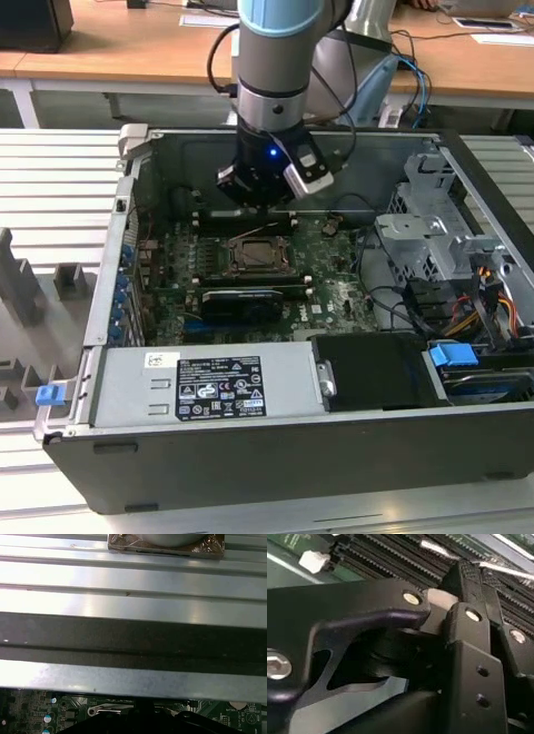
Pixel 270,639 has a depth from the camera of 7.7 cm.
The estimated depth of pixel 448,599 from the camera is 12.9 cm.
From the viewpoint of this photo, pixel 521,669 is 10.5 cm away.
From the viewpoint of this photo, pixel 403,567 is 17.8 cm away.
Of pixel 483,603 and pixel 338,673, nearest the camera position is pixel 338,673.
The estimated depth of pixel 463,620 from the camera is 11.3 cm.
